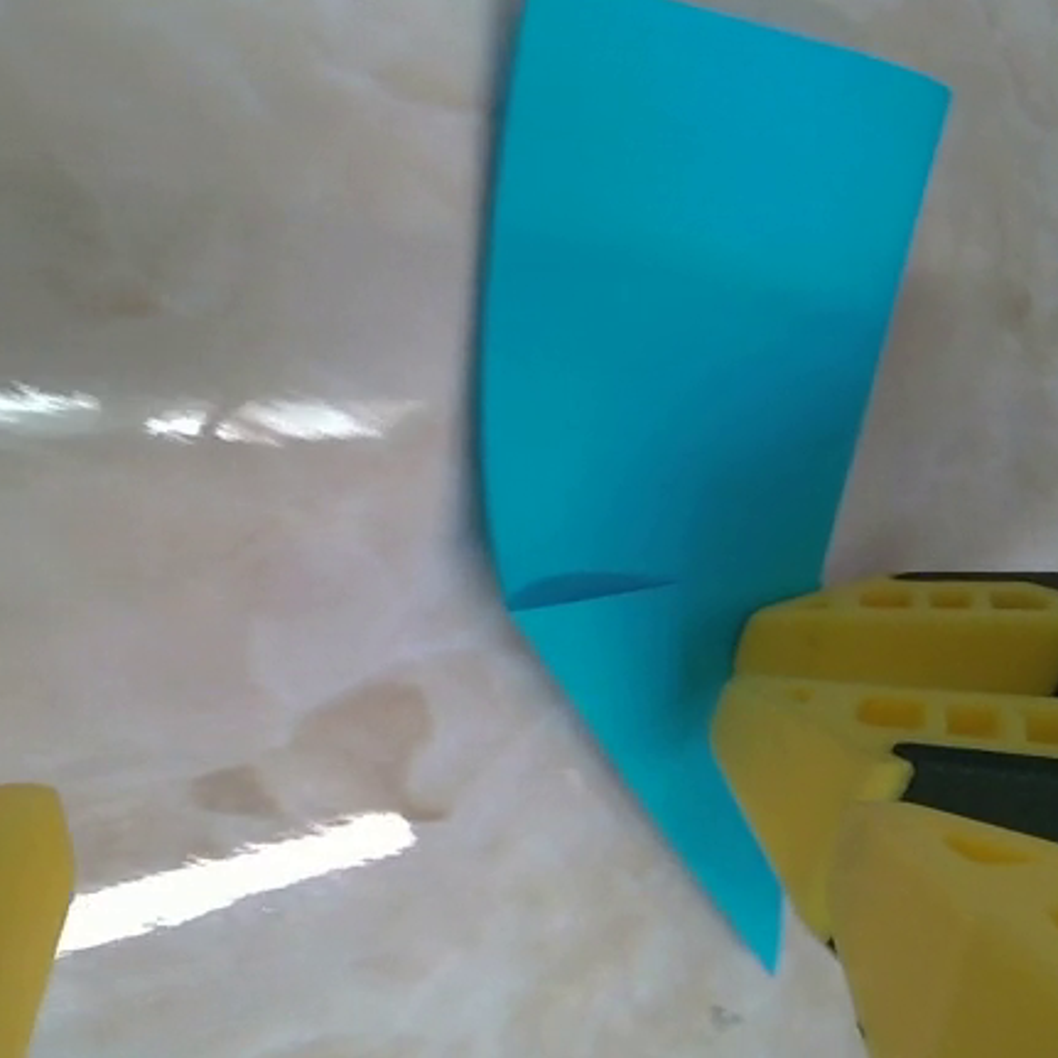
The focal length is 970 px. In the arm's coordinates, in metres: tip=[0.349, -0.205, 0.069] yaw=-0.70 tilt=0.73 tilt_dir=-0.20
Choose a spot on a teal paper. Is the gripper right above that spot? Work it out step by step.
Teal paper: pixel (710, 177)
Going straight down, the gripper lands at: (219, 690)
Offset right in the image: about 0.089 m
Offset up in the image: about 0.079 m
Image right, in the arm's axes = (cos(yaw), sin(yaw)) = (cos(-0.70), sin(-0.70)) = (0.765, -0.644)
Image up, in the arm's axes = (-sin(yaw), cos(yaw)) = (0.644, 0.765)
Move = offset right * image right + offset up * image up = 0.089 * (0.765, -0.644) + 0.079 * (0.644, 0.765) = (0.119, 0.003) m
Target = tip + move = (0.349, -0.205) + (0.119, 0.003) = (0.468, -0.202) m
Length of the move = sqrt(0.119^2 + 0.003^2) = 0.119 m
Lined up (within 0.02 m)? 0.119 >= 0.02, so no
